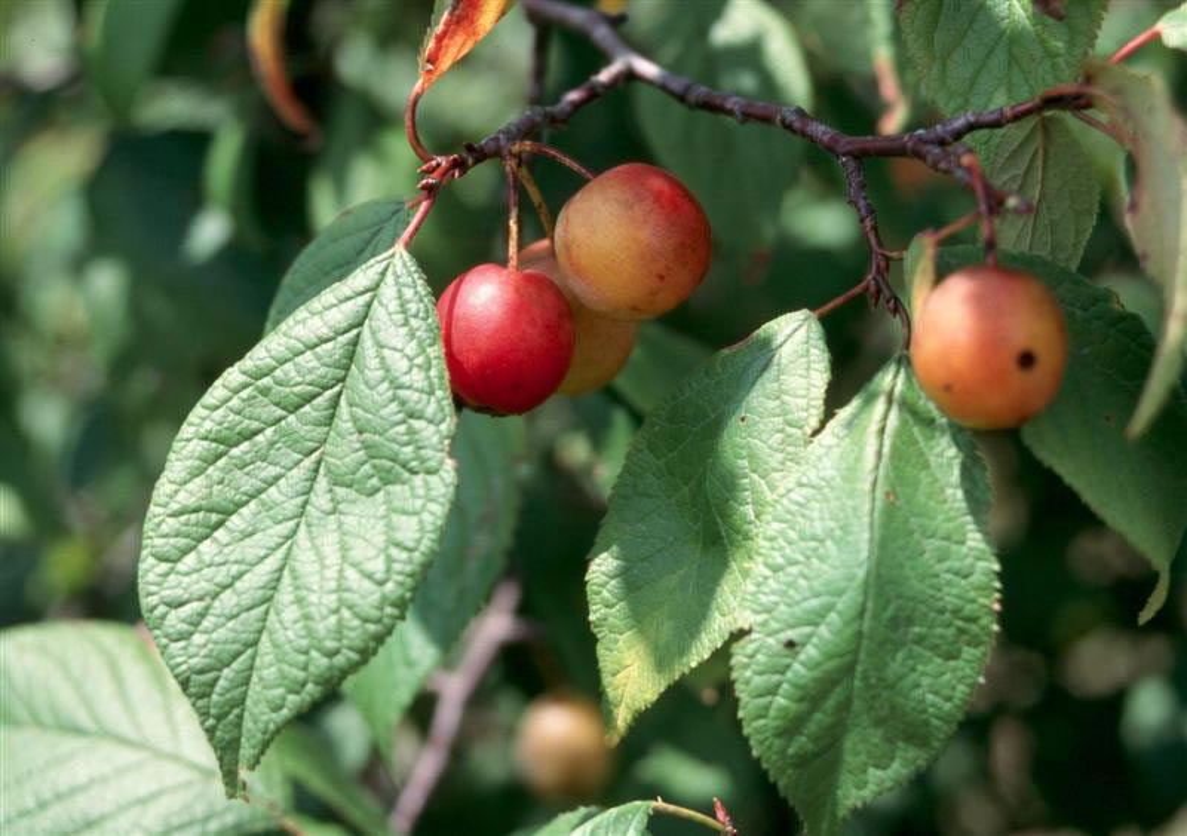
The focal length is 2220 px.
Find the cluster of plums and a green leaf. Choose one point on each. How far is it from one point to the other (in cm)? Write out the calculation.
Cluster of plums: pixel (576, 291), depth ~ 36.5 cm
Green leaf: pixel (300, 508), depth ~ 33.4 cm
Difference in the image plane ~ 5.4 cm
Depth difference = 36.5 - 33.4 = 3.1 cm
Straight-line distance = sqrt(difference in the image plane**2 + depth difference**2) = sqrt(5.4**2 + 3.1**2) = 6.2 cm
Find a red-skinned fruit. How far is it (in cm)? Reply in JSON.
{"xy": [990, 346], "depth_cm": 30.1}
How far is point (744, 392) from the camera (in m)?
0.346
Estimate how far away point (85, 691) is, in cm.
46.3
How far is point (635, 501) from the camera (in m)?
0.352
